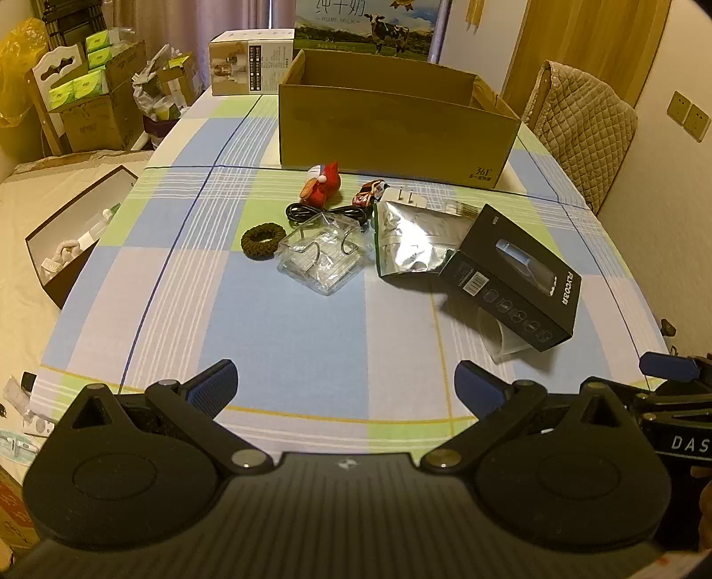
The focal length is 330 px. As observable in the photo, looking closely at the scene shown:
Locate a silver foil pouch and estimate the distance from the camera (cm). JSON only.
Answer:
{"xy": [411, 242], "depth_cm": 32.9}

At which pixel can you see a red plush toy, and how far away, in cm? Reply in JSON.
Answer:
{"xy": [321, 182], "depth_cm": 38.3}

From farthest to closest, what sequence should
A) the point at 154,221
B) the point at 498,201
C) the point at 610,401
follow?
the point at 498,201 → the point at 154,221 → the point at 610,401

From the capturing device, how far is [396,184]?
46.5 cm

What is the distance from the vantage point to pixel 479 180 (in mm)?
473

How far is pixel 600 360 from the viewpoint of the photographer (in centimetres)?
30.1

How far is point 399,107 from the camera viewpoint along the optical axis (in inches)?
15.06

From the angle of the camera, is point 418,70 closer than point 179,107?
Yes

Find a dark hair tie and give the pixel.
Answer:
[263, 240]

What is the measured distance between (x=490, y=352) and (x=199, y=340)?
10.96 inches

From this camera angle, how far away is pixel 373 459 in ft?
0.20

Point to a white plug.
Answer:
[405,195]

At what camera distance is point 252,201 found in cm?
41.3

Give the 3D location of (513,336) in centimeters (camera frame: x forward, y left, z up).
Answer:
(28.1, -15.5, -5.0)

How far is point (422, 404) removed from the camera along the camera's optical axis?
0.27 m

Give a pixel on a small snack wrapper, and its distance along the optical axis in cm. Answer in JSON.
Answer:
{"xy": [369, 192], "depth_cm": 40.2}

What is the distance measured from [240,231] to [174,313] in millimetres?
128

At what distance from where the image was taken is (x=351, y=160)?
0.45 m

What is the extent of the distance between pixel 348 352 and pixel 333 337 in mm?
20

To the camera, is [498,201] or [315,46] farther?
[315,46]

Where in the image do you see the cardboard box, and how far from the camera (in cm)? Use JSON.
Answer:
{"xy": [396, 129], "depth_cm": 40.9}

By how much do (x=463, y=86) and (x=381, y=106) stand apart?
0.27 m

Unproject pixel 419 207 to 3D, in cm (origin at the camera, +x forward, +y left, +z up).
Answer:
(35.3, -8.0, 8.2)
